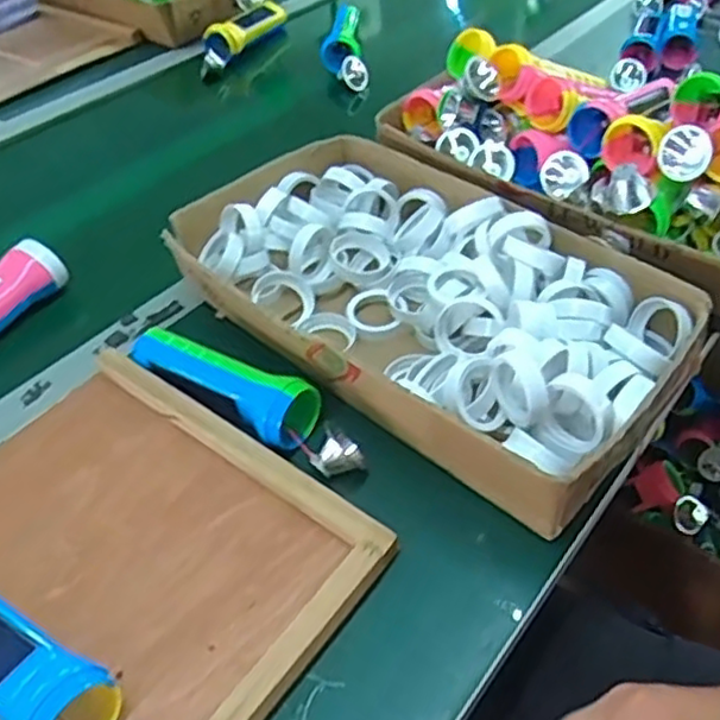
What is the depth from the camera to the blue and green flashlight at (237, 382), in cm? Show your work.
Edges: (148, 330), (312, 433)
Actual size parallel to the image plane ≈ 14.8 cm
Apparent size = sqrt((312 - 148)^2 + (433 - 330)^2) = 194 px
Focal length ≈ 750 px
Depth = focal length * actual size / apparent size = 750 * 14.8 / 194 = 57.2 cm
